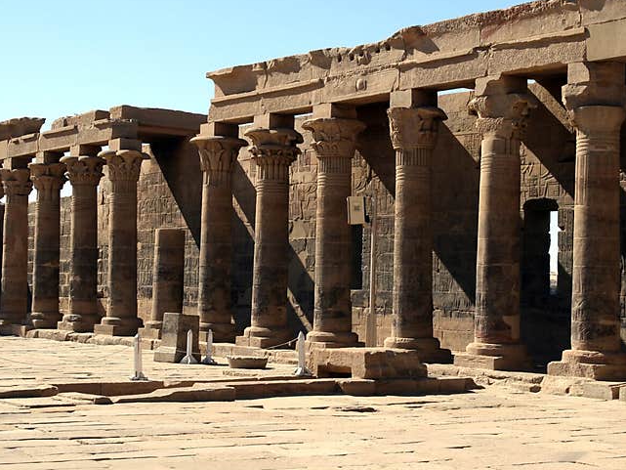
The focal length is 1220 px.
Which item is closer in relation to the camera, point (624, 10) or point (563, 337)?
point (624, 10)

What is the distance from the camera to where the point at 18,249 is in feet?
113

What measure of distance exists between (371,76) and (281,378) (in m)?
6.89

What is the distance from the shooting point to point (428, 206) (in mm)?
21490

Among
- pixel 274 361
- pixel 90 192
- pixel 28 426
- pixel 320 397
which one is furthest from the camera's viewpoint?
pixel 90 192

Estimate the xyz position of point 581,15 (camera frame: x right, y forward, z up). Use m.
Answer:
(4.04, 18.25, 3.30)

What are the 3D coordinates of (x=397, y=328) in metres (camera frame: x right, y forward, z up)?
(1.50, 21.40, -1.65)

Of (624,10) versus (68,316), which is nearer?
(624,10)

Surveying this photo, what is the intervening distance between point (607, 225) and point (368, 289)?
847cm

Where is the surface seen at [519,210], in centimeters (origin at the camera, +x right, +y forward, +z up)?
(331, 1951, 39)

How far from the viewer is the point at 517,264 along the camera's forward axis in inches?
780

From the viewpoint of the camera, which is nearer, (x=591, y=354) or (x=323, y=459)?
(x=323, y=459)

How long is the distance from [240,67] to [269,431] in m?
14.2

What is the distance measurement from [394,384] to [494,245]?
370 cm

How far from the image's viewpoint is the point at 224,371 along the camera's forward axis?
20054mm

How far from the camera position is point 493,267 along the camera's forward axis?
1962 centimetres

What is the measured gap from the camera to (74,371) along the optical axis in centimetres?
2028

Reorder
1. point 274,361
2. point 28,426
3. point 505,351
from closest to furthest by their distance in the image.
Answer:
point 28,426, point 505,351, point 274,361

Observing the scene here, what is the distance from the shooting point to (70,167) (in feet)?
103

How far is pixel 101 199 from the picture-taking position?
3517 centimetres

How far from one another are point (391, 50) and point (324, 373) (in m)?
6.66

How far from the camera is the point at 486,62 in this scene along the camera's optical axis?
1976 centimetres

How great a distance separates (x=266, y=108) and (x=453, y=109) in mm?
3831
